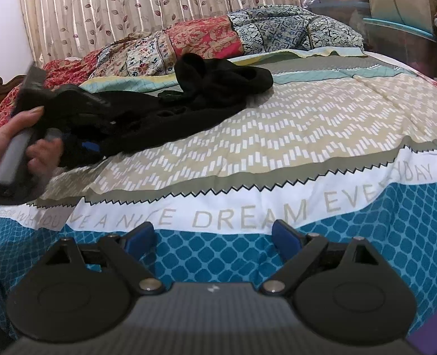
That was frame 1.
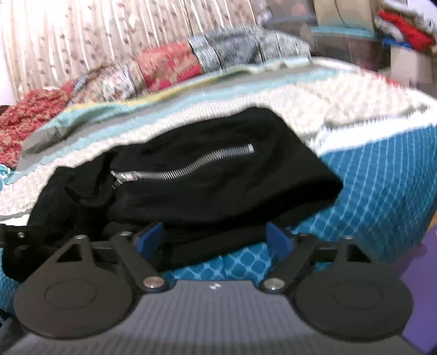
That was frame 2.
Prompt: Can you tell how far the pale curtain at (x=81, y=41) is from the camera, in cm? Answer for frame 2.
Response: 97.1 centimetres

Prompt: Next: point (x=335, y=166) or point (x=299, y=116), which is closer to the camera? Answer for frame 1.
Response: point (x=335, y=166)

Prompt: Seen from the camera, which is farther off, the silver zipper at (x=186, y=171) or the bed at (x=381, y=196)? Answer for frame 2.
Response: the silver zipper

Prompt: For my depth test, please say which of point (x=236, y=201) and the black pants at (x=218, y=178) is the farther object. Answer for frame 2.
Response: the black pants at (x=218, y=178)

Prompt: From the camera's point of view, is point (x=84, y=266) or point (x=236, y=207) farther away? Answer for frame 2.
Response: point (x=236, y=207)

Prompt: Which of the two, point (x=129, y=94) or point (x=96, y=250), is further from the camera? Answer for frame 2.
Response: point (x=129, y=94)

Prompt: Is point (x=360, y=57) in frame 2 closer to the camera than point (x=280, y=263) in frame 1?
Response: no

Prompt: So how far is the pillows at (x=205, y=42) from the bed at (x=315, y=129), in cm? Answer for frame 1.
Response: 58.0 centimetres

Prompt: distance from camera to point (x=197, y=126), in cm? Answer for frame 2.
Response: 26.9 centimetres

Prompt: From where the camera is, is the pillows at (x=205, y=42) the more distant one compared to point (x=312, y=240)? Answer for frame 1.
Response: yes

